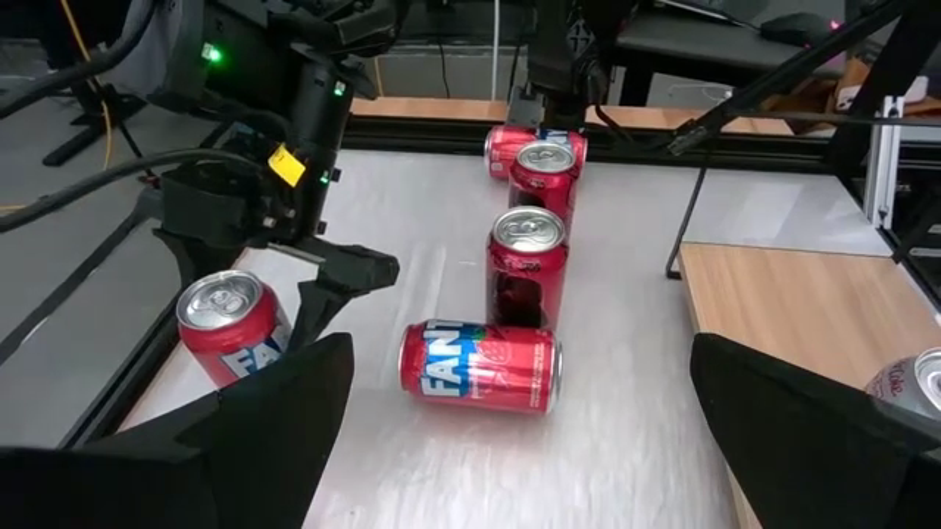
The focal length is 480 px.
Q1. How far do you have to raise or lower the gripper, in its own frame, to point straight at the red can @ (472, 365)?
A. down 131mm
B. up 131mm
A1. A

Q2. what sideways move puts the gripper in line with the red can @ (472, 365)?
A2. Left 12mm.

